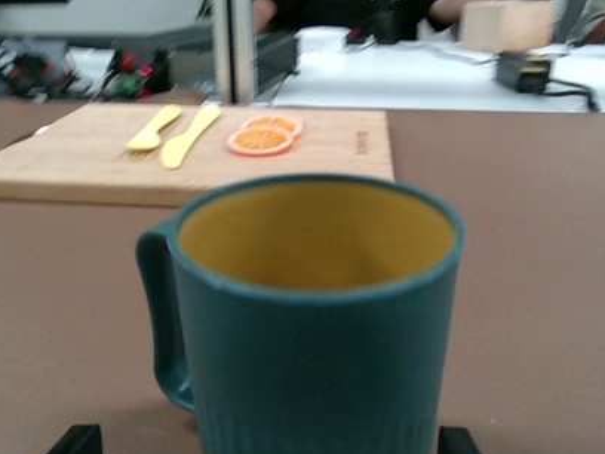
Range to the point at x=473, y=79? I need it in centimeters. 90.5
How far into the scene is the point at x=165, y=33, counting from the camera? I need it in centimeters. 92.4
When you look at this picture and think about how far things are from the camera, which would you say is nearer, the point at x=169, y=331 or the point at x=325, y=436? point at x=325, y=436
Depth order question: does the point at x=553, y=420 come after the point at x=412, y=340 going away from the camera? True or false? true
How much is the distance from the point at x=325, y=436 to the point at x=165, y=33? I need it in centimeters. 89.1
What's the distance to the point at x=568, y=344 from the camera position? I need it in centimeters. 26.4
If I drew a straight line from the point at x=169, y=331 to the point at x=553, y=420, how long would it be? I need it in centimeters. 15.1
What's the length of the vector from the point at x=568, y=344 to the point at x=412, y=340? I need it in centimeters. 16.1
